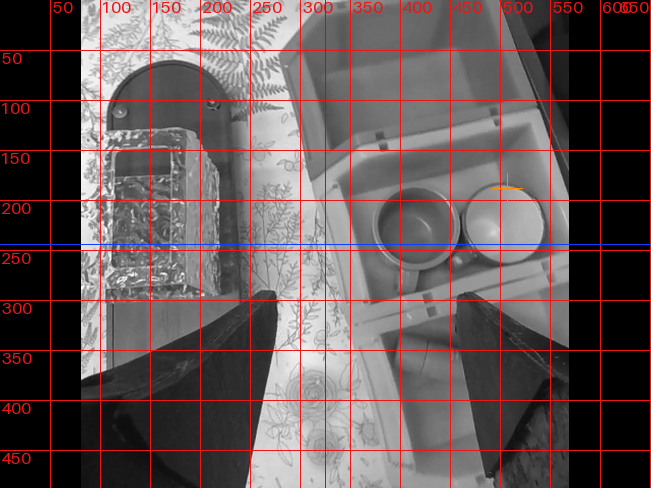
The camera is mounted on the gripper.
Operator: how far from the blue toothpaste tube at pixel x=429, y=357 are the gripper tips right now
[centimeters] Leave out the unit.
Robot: 20.1
